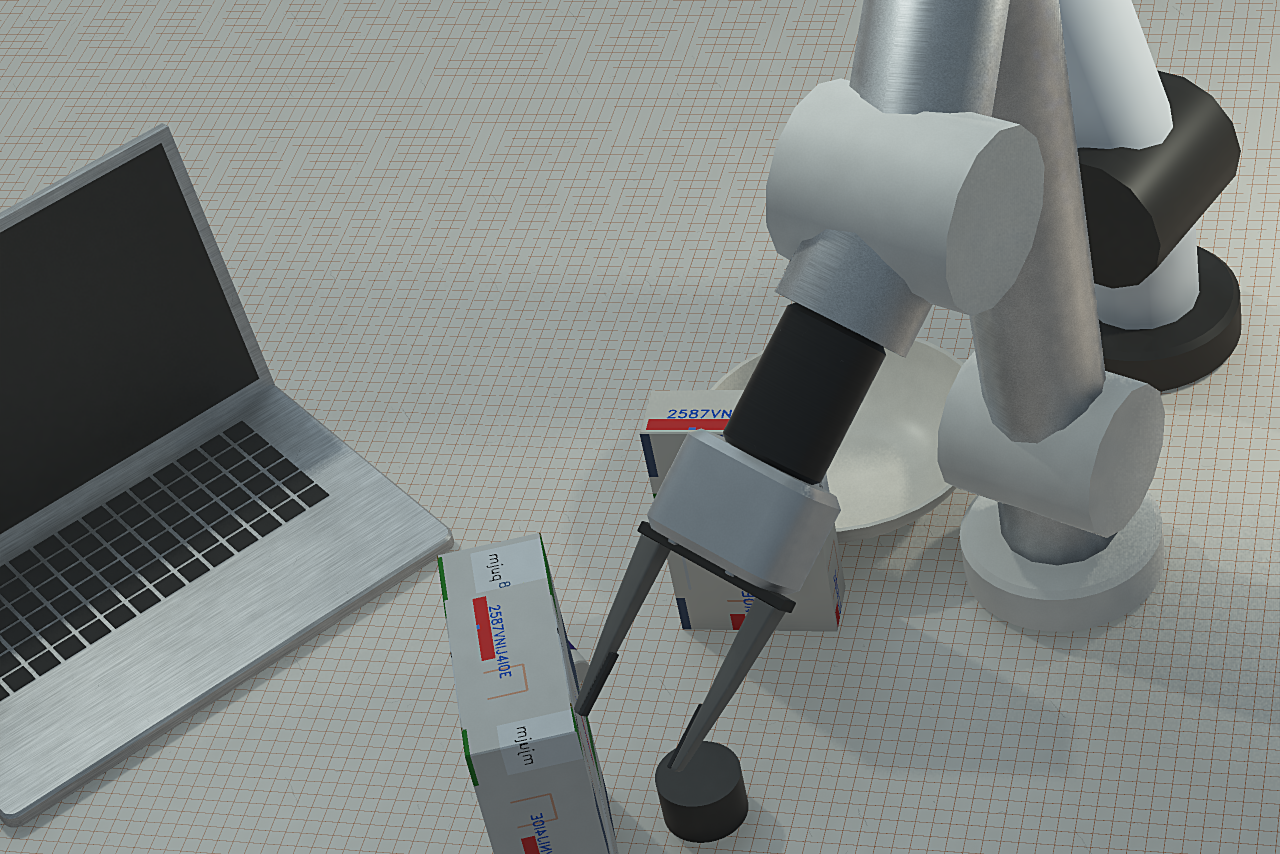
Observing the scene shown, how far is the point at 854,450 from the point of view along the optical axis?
196.8 cm

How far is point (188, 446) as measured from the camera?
81.50 inches

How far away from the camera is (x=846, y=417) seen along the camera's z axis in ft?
4.791

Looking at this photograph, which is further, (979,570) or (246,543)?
(246,543)

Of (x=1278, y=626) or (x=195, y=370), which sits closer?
(x=1278, y=626)

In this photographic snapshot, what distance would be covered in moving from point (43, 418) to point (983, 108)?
803 millimetres

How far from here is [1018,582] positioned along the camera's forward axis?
5.936ft

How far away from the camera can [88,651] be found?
193.3cm

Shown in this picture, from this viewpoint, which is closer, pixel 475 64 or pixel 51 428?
pixel 51 428

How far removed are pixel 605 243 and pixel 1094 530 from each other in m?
0.549

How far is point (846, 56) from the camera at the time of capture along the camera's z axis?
7.578ft

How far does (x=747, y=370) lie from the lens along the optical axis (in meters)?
1.986

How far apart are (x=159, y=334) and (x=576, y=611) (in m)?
0.364

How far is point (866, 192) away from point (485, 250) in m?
0.803

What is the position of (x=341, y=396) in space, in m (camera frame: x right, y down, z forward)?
(-0.207, -0.021, 2.103)

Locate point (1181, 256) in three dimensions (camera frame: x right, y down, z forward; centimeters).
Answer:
(34.6, -10.9, 193.6)

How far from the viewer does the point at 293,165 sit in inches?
91.43
